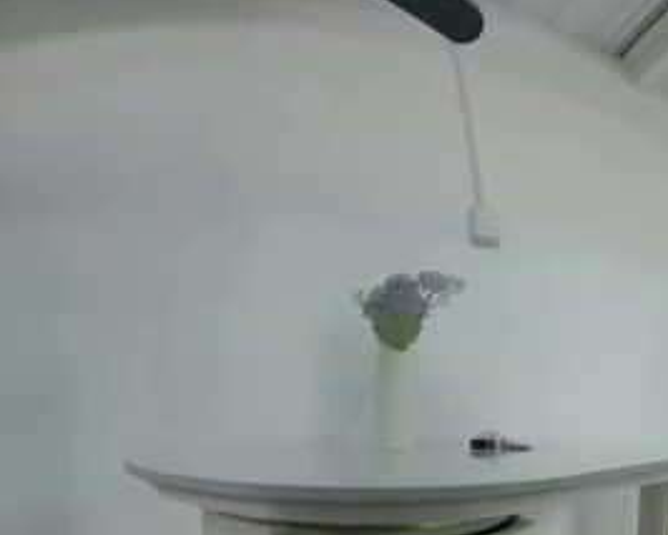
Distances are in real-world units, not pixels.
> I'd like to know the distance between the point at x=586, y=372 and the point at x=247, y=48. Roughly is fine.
55 inches
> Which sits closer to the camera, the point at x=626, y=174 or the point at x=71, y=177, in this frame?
the point at x=71, y=177
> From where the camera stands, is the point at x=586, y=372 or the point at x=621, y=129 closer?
the point at x=586, y=372
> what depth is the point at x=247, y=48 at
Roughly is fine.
47 inches
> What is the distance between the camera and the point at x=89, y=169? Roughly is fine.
37 inches
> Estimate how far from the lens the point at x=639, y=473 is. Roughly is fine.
10 inches
